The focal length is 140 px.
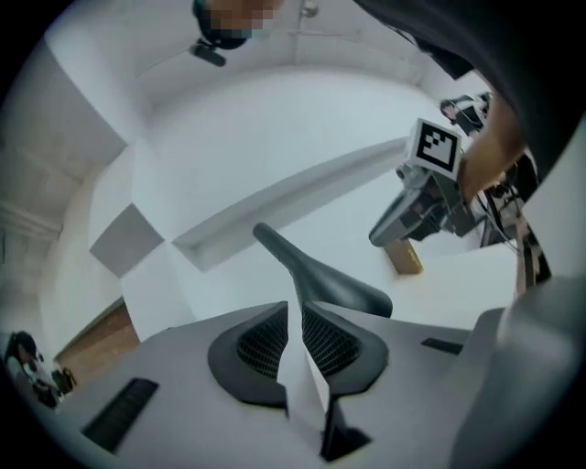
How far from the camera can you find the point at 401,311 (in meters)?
0.457

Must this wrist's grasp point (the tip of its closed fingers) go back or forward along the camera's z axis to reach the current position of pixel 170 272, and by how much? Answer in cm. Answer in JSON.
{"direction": "forward", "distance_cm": 30.8}

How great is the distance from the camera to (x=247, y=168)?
1.889 feet

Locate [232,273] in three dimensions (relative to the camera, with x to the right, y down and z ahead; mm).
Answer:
(-298, 189, 618)

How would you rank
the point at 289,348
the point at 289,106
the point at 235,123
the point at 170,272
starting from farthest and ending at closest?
the point at 289,106, the point at 235,123, the point at 289,348, the point at 170,272

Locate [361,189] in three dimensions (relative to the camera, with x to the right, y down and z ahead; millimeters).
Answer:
(415, -279, 787)

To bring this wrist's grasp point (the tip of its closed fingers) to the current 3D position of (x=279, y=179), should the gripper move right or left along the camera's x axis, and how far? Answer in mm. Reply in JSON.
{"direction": "left", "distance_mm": 70}

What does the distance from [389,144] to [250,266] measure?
122.4cm

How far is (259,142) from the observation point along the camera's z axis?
2.033 ft

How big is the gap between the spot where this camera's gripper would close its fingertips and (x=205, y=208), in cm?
57.9

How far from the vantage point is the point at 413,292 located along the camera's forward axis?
0.481 meters

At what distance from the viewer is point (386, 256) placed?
0.694 metres

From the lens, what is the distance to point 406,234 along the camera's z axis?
0.157 meters

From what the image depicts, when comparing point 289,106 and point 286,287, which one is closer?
point 286,287

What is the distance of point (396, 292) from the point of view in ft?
1.886

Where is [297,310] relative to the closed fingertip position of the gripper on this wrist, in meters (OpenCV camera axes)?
(0.006, 0.306, 0.486)

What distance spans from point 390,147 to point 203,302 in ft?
5.095

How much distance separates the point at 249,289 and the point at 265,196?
0.445 metres

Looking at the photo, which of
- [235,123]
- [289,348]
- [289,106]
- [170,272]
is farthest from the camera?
[289,106]

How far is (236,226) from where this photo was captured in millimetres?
675

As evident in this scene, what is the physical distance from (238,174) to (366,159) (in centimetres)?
84.5

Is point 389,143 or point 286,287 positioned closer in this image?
point 286,287

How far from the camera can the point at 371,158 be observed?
2.777 feet

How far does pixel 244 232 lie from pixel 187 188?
0.347m

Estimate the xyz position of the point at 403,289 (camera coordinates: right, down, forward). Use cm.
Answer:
(53.5, 27.0, 55.0)

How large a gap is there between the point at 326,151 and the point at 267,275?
680 mm

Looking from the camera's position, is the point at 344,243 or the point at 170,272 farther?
the point at 344,243
